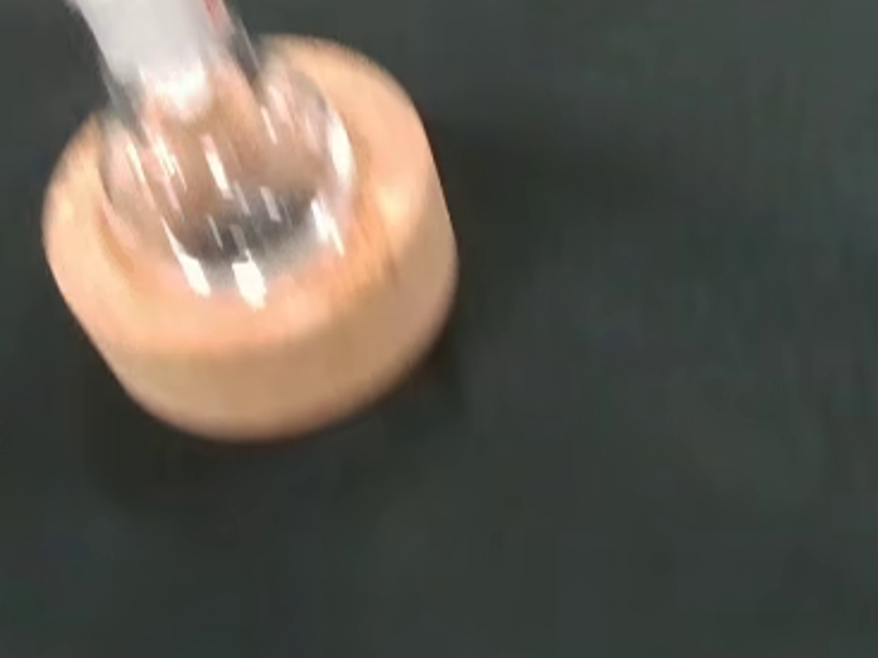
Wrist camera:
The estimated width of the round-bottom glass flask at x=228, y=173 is 0.048 metres.
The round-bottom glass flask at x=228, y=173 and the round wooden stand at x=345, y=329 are 0.035 metres apart.
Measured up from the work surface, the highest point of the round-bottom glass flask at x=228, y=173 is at 0.067 metres.
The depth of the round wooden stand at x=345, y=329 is 0.273 metres.
